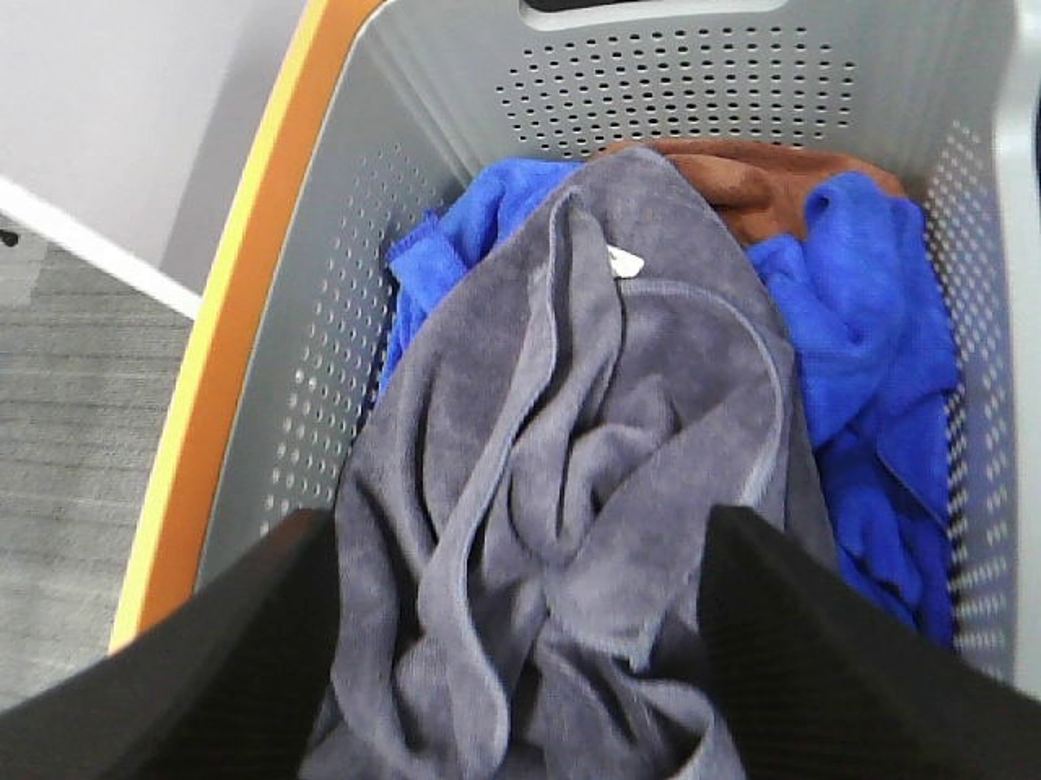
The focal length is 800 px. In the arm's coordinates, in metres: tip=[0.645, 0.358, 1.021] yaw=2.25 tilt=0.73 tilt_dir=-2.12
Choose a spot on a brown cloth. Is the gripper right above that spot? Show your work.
Brown cloth: at (765, 171)
Going straight down, the gripper lands at: (649, 595)
Error right in the image ≈ 0.057 m
Error up in the image ≈ 0.206 m
Image right, in the arm's axes = (cos(yaw), sin(yaw)) = (cos(2.25), sin(2.25)) = (-0.628, 0.778)
Image up, in the arm's axes = (-sin(yaw), cos(yaw)) = (-0.778, -0.628)
Move = error right · image right + error up · image up = 0.057 · (-0.628, 0.778) + 0.206 · (-0.778, -0.628) = (-0.196, -0.085) m
New position = tip + move = (0.645, 0.358) + (-0.196, -0.085) = (0.449, 0.273) m
Distance to move = √((-0.196)² + (-0.085)²) = 0.214 m
Lined up (within 0.02 m)? 0.214 ≥ 0.02, so no
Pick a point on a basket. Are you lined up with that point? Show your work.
Basket: at (683, 82)
Going straight down, the gripper lands at: (649, 595)
Error right in the image ≈ 0.022 m
Error up in the image ≈ 0.236 m
Image right, in the arm's axes = (cos(yaw), sin(yaw)) = (cos(2.25), sin(2.25)) = (-0.628, 0.778)
Image up, in the arm's axes = (-sin(yaw), cos(yaw)) = (-0.778, -0.628)
Move = error right · image right + error up · image up = 0.022 · (-0.628, 0.778) + 0.236 · (-0.778, -0.628) = (-0.197, -0.131) m
New position = tip + move = (0.645, 0.358) + (-0.197, -0.131) = (0.448, 0.227) m
Distance to move = √((-0.197)² + (-0.131)²) = 0.237 m
Lined up (within 0.02 m)? 0.237 ≥ 0.02, so no
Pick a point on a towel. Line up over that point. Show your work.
Towel: at (651, 358)
Going straight down, the gripper lands at: (649, 595)
Error right in the image ≈ 0.003 m
Error up in the image ≈ 0.090 m
Image right, in the arm's axes = (cos(yaw), sin(yaw)) = (cos(2.25), sin(2.25)) = (-0.628, 0.778)
Image up, in the arm's axes = (-sin(yaw), cos(yaw)) = (-0.778, -0.628)
Move = error right · image right + error up · image up = 0.003 · (-0.628, 0.778) + 0.090 · (-0.778, -0.628) = (-0.072, -0.054) m
New position = tip + move = (0.645, 0.358) + (-0.072, -0.054) = (0.573, 0.304) m
Distance to move = √((-0.072)² + (-0.054)²) = 0.090 m
Lined up to begin with (within 0.02 m)? 0.090 ≥ 0.02, so no
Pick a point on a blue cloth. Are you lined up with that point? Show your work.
Blue cloth: at (879, 325)
Going straight down, the gripper lands at: (649, 595)
Error right in the image ≈ 0.090 m
Error up in the image ≈ 0.102 m
Image right, in the arm's axes = (cos(yaw), sin(yaw)) = (cos(2.25), sin(2.25)) = (-0.628, 0.778)
Image up, in the arm's axes = (-sin(yaw), cos(yaw)) = (-0.778, -0.628)
Move = error right · image right + error up · image up = 0.090 · (-0.628, 0.778) + 0.102 · (-0.778, -0.628) = (-0.136, 0.006) m
New position = tip + move = (0.645, 0.358) + (-0.136, 0.006) = (0.509, 0.364) m
Distance to move = √((-0.136)² + 0.006²) = 0.136 m
Lined up (within 0.02 m)? 0.136 ≥ 0.02, so no
